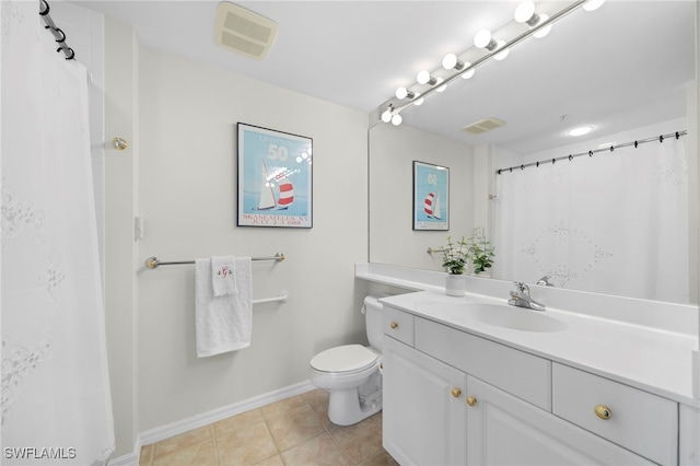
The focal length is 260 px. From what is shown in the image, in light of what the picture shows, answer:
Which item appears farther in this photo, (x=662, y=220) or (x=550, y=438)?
(x=662, y=220)

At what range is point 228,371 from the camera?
1669mm

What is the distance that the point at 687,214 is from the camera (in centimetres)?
89

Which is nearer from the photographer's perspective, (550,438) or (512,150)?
(550,438)

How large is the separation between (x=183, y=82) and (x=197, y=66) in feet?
0.47

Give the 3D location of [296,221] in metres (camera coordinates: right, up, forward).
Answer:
(-0.38, 0.08, 1.89)

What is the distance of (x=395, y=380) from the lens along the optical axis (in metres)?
1.22

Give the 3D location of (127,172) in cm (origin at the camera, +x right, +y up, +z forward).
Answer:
(-110, 30, 130)

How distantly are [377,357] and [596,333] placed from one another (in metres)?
1.13

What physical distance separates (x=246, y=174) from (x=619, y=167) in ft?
6.12

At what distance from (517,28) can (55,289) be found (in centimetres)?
204

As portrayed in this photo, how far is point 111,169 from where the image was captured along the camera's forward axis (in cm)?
127

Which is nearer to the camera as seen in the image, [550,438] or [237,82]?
[550,438]

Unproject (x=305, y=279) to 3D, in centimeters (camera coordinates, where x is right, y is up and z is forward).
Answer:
(-33, -35, 195)

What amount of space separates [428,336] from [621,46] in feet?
4.53

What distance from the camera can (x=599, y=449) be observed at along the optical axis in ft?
2.05

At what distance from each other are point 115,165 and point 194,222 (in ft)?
1.47

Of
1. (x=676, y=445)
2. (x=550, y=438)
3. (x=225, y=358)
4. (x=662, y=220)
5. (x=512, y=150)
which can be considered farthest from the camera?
(x=225, y=358)

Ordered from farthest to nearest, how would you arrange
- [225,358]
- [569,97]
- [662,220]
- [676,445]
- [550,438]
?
[225,358], [569,97], [662,220], [550,438], [676,445]

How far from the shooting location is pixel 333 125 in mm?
2074

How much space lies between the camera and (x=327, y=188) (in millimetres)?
2043

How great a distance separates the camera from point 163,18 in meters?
1.27

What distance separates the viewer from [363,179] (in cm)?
222
